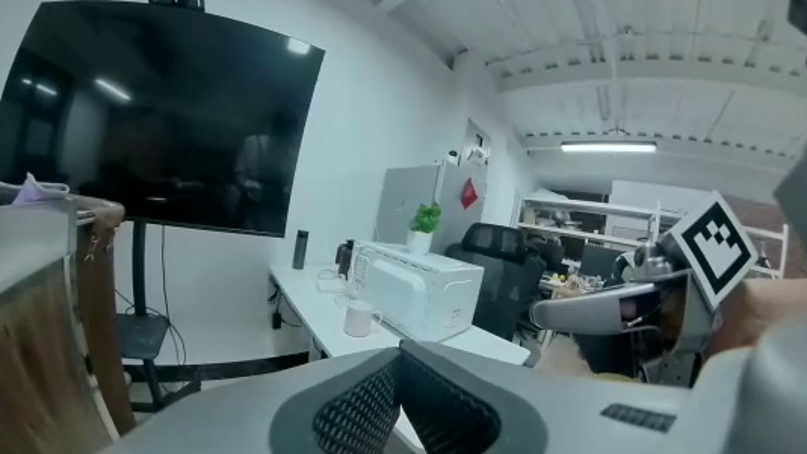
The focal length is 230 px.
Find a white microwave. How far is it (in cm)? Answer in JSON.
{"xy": [426, 295], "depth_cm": 65.1}
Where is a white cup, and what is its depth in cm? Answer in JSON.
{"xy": [358, 317], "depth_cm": 65.6}
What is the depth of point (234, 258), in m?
1.06
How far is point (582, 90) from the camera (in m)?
1.86
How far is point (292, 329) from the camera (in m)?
1.33
